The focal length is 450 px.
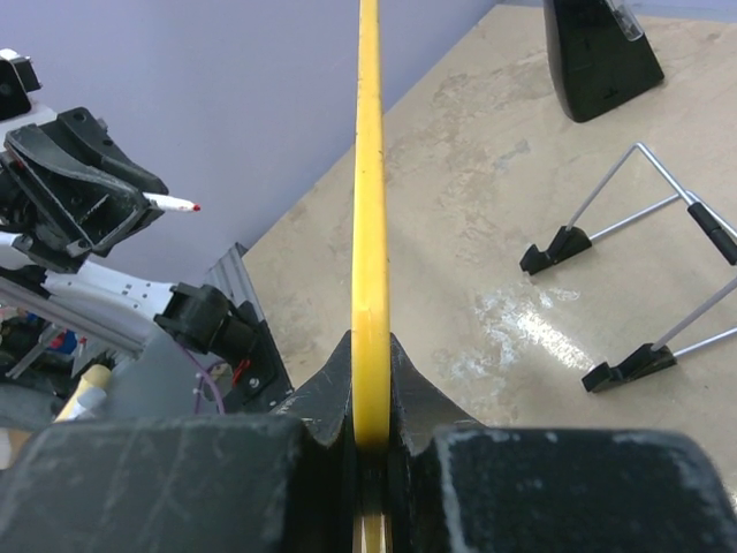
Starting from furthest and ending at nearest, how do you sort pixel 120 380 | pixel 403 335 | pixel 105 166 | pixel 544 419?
pixel 120 380, pixel 403 335, pixel 544 419, pixel 105 166

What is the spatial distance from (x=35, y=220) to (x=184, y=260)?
510 mm

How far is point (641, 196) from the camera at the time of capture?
1.556ft

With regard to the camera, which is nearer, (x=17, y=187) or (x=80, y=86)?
(x=17, y=187)

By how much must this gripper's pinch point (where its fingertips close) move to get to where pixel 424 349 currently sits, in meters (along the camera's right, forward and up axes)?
(0.056, 0.382, -0.059)

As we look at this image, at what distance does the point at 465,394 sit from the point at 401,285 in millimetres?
188

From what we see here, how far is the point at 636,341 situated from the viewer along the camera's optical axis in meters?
0.401

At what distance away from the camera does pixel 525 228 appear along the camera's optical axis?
53.9 centimetres

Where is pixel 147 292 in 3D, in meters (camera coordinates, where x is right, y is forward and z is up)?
(-0.321, 0.628, -0.012)

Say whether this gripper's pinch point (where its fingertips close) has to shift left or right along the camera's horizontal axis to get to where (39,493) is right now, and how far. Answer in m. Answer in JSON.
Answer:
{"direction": "left", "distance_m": 0.022}

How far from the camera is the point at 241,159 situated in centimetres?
84.6

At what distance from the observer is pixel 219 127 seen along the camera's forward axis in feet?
2.630

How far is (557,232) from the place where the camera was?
46.9cm

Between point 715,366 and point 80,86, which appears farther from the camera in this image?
point 80,86

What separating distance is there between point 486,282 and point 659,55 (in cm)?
36.3

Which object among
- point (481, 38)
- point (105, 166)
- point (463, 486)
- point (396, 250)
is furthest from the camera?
point (481, 38)

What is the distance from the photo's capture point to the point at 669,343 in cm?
38.5

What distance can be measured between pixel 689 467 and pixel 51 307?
98.1cm

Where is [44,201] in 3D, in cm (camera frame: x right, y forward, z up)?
(-24.9, 33.5, 6.2)

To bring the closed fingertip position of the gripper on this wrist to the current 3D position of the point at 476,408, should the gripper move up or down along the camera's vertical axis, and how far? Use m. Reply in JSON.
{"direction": "down", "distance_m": 0.108}

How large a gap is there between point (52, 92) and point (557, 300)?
2.548 ft

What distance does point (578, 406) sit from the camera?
0.401 metres

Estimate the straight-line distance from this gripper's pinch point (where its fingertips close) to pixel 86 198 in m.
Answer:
0.292

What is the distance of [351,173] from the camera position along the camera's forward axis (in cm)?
83.5

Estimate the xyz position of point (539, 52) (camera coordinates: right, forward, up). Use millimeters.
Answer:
(253, 702, 361)

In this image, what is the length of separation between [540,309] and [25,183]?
46.4 cm

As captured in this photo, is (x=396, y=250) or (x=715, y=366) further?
(x=396, y=250)
